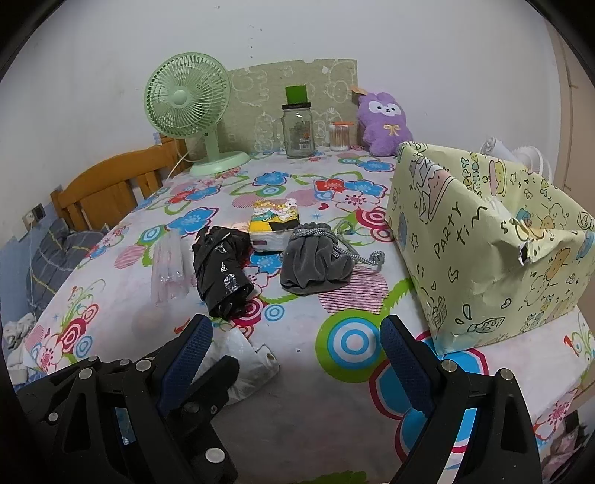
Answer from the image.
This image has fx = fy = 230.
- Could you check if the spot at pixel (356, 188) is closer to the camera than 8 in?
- no
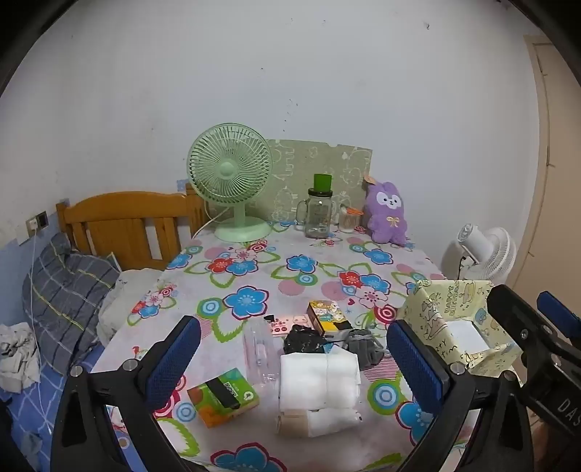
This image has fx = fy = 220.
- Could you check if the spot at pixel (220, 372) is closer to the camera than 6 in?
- no
